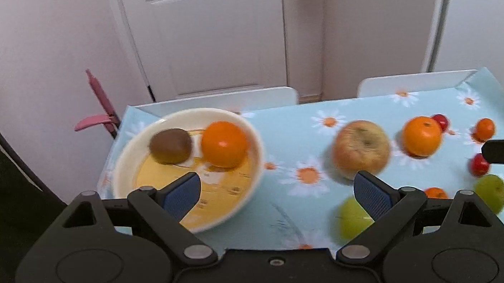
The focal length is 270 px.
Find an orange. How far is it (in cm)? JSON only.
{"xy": [223, 142], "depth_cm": 31.0}
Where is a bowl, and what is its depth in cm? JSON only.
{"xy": [226, 188], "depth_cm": 31.0}
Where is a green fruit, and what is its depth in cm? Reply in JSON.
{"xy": [490, 188], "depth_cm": 22.6}
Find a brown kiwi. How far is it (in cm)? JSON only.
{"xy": [172, 145], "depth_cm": 32.8}
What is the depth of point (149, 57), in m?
1.233
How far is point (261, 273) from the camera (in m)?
0.053
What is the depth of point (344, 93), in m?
1.099
